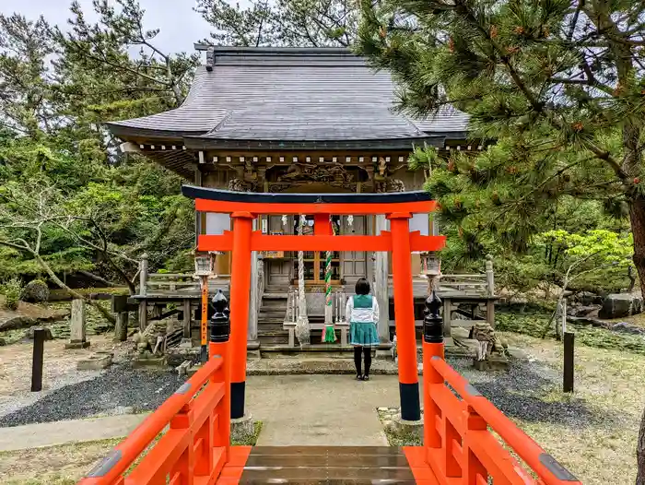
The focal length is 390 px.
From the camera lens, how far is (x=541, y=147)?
103 inches

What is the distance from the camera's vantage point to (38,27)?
89.8 ft

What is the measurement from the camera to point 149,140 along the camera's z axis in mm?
7973

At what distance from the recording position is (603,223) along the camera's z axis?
11.2m

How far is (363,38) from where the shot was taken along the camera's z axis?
2.89 m

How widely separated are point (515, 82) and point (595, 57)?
562 millimetres

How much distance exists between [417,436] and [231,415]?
1895mm

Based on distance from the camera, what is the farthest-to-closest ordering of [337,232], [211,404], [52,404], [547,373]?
[337,232]
[547,373]
[52,404]
[211,404]

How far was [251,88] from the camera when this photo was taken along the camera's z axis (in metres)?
11.5

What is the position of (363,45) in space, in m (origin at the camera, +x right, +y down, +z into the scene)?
(0.31, -1.46, 2.93)

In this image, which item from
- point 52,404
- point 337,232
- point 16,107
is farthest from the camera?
point 16,107

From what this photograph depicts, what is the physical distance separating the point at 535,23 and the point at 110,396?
22.5 feet

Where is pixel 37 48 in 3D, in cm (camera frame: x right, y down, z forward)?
(-2005, -1363, 2769)

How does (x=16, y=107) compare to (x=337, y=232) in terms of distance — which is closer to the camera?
(x=337, y=232)

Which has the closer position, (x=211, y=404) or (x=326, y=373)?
(x=211, y=404)

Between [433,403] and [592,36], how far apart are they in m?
2.66

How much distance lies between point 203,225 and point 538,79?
25.9ft

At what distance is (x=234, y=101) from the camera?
10.6 metres

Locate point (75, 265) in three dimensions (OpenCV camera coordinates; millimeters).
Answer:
(-9672, 883, 15398)

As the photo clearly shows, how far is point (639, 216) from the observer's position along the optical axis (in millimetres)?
2664

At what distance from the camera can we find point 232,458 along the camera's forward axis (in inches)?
127

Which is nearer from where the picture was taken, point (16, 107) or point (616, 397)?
point (616, 397)

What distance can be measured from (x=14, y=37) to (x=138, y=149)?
1150 inches
